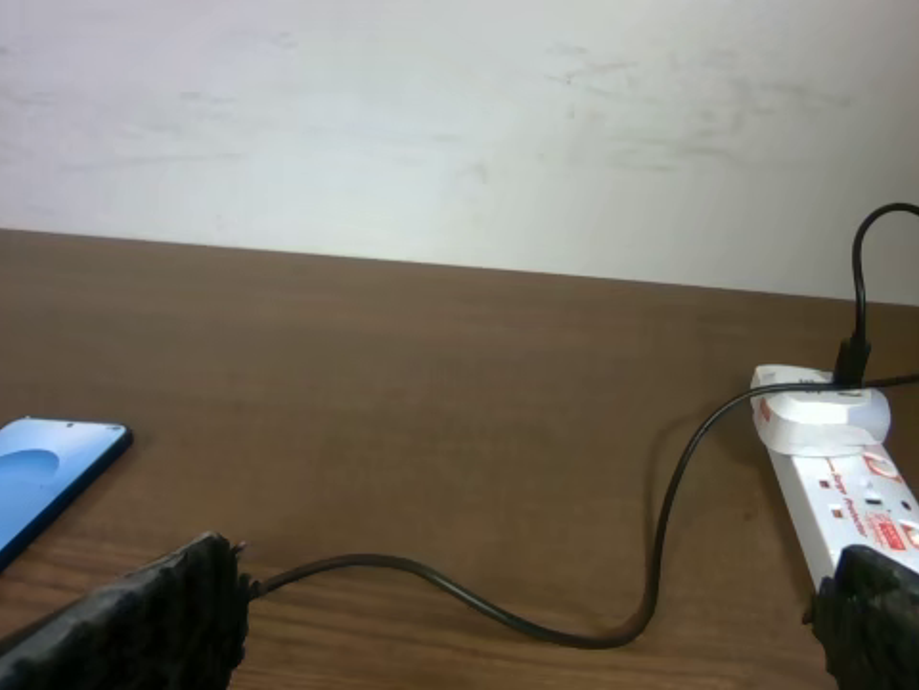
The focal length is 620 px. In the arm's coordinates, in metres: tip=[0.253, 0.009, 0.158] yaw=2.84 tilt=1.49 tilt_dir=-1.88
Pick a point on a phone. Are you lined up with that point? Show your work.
Phone: pixel (4, 489)
Spot straight below the gripper: below the image
Gap right in the image ≈ -0.267 m
Gap up in the image ≈ 0.172 m
Image right, in the arm's axes = (cos(yaw), sin(yaw)) = (cos(2.84), sin(2.84)) = (-0.955, 0.297)
Image up, in the arm's axes = (-sin(yaw), cos(yaw)) = (-0.297, -0.955)
Move = gap right * image right + gap up * image up = -0.267 * (-0.955, 0.297) + 0.172 * (-0.297, -0.955) = (0.204, -0.244) m
Target = tip + move = (0.253, 0.009) + (0.204, -0.244) = (0.457, -0.235) m
Length of the move = sqrt(0.204^2 + (-0.244)^2) = 0.318 m
Lined up (within 0.02 m)? 0.318 >= 0.02, so no
